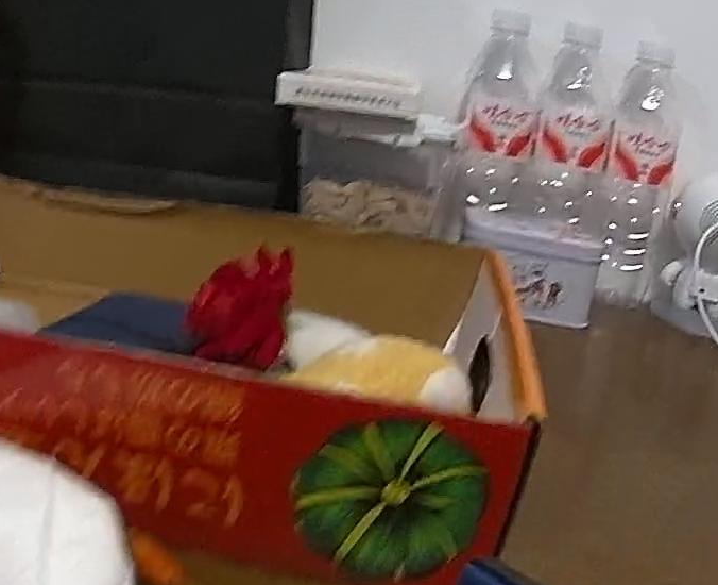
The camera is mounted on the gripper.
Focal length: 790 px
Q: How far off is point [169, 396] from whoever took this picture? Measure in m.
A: About 0.23 m
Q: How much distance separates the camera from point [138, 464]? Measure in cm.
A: About 24 cm
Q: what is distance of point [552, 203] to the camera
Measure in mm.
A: About 641 mm
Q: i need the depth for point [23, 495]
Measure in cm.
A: About 21 cm
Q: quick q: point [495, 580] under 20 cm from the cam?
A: Yes
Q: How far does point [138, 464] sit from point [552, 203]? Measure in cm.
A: About 48 cm
